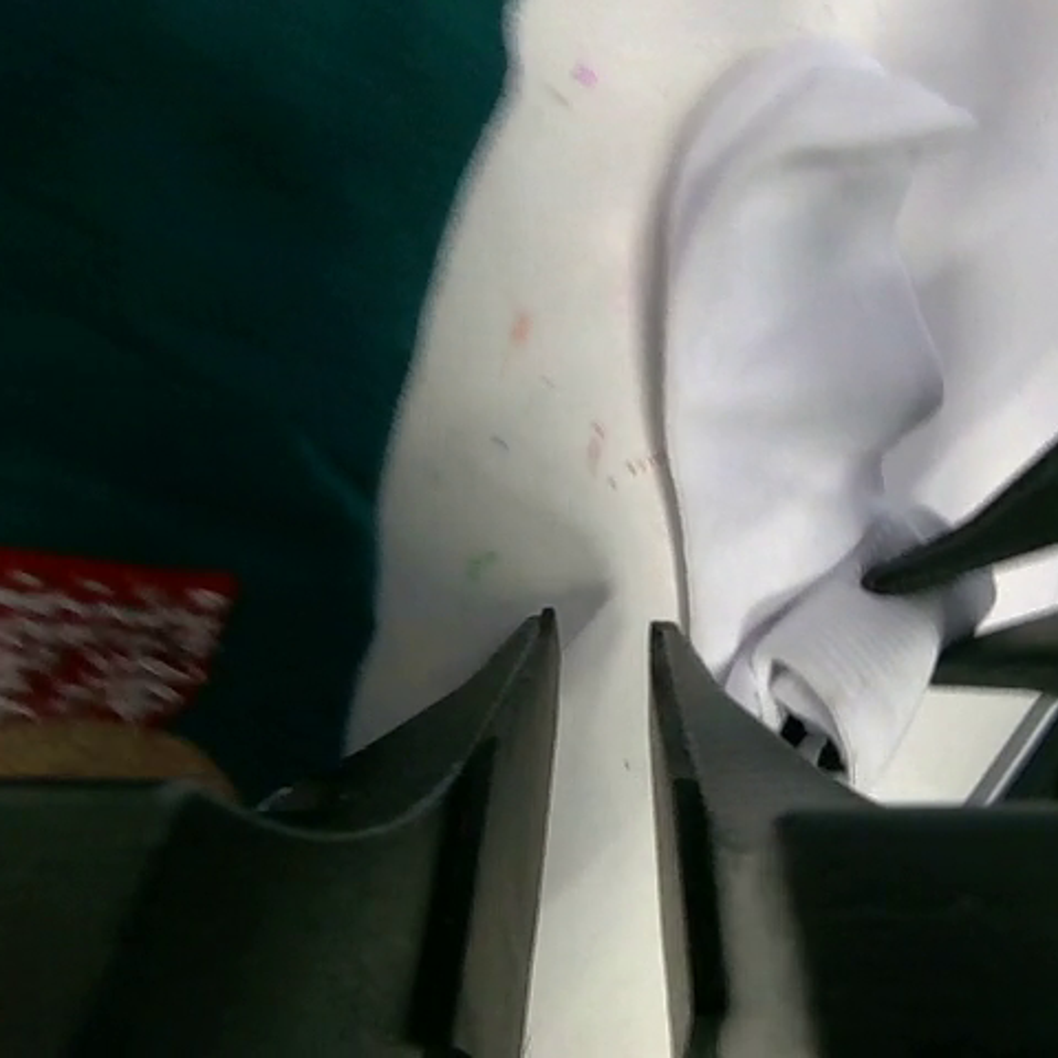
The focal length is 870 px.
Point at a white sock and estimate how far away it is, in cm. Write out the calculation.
Position in the image: (799, 351)
Endpoints: (807, 42), (836, 736)
Size in pixels = sqrt((836 - 807)**2 + (736 - 42)**2) = 695 px
Real size ~ 14.0 cm
Distance = focal length * real size / size in pixels = 870 * 14.0 / 695 = 17.5 cm
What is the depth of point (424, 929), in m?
0.072
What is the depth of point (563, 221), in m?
0.140
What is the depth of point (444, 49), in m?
0.109
